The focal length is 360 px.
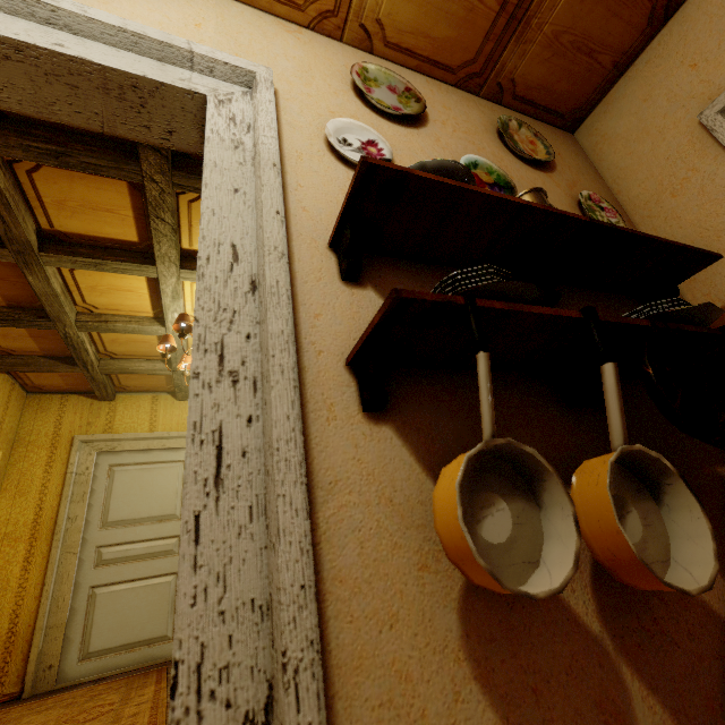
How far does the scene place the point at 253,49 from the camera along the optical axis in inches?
57.1

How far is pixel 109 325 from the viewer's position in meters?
3.24

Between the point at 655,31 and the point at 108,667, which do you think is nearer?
the point at 655,31

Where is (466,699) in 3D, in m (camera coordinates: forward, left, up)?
(0.65, -0.19, -0.61)

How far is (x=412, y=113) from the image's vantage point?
160 cm

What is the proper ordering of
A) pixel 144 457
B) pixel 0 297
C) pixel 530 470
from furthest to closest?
pixel 144 457
pixel 0 297
pixel 530 470

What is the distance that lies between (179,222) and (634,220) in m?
2.86

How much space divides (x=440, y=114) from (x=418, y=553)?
1.95 meters

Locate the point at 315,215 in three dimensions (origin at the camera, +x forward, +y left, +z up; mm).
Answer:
(1116, 145, 452)

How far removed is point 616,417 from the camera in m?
0.79

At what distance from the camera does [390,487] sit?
789mm

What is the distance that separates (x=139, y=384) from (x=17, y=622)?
8.12ft

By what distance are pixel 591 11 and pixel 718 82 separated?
2.29ft

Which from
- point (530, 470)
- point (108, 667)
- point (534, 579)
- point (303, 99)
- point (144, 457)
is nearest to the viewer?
point (534, 579)

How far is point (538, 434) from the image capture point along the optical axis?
3.34 feet

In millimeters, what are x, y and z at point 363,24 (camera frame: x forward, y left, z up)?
(1729, -3, 1612)

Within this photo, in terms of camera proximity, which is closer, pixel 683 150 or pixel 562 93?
pixel 683 150

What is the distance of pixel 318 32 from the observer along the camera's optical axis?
5.67 feet

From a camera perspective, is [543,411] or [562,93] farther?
[562,93]

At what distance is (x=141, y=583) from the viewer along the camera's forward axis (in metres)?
3.86

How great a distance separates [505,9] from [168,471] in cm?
509

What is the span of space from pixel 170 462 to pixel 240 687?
4596mm

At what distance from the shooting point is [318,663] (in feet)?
1.81
